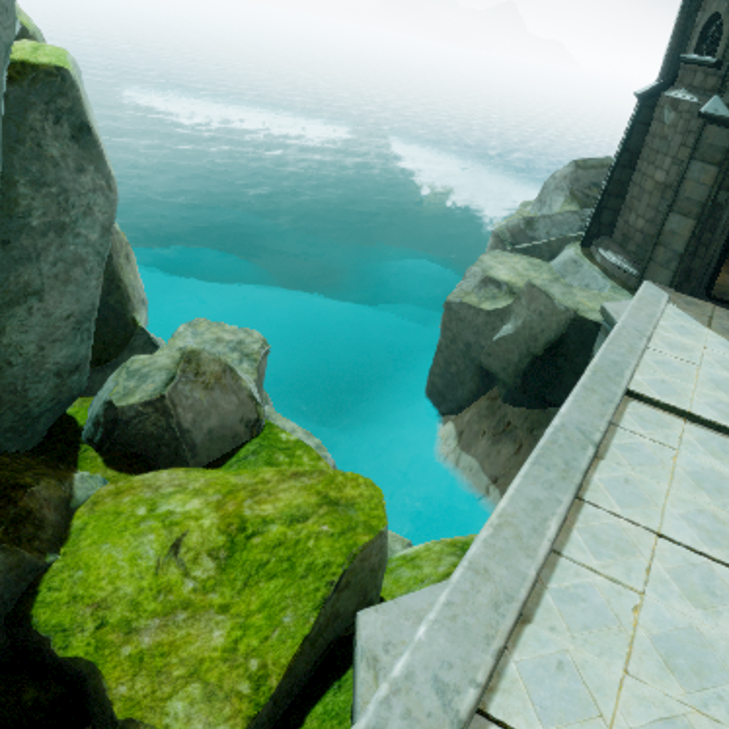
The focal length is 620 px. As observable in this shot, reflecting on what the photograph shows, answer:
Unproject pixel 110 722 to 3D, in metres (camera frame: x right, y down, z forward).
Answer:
(-1.85, 2.66, 5.00)

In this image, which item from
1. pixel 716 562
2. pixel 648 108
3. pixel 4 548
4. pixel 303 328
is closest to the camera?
pixel 4 548

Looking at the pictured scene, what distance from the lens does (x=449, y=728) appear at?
4.41 meters

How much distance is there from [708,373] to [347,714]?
8.38m

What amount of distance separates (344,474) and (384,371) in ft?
57.5

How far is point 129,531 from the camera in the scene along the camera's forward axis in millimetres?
6117

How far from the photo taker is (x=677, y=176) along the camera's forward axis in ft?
45.4

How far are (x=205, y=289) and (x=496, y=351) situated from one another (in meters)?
14.1

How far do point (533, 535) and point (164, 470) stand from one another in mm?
4018

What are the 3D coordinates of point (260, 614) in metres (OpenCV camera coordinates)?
(-0.88, 2.21, 5.75)

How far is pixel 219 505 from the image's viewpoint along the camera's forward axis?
256 inches

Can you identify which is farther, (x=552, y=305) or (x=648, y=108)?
(x=648, y=108)

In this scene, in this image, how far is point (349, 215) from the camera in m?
64.8

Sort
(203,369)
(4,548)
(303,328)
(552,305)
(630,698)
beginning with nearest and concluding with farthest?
(630,698) → (4,548) → (203,369) → (552,305) → (303,328)

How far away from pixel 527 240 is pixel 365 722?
17498 mm

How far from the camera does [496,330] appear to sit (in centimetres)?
1542

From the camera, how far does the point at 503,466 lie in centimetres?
1463

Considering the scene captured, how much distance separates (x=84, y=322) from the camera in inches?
301

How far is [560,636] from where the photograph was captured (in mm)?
5413

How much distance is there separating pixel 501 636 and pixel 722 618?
2.43 m

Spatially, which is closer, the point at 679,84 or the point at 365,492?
the point at 365,492

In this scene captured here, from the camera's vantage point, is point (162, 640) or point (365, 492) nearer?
point (162, 640)

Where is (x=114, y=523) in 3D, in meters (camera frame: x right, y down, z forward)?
(-2.30, 1.48, 6.25)
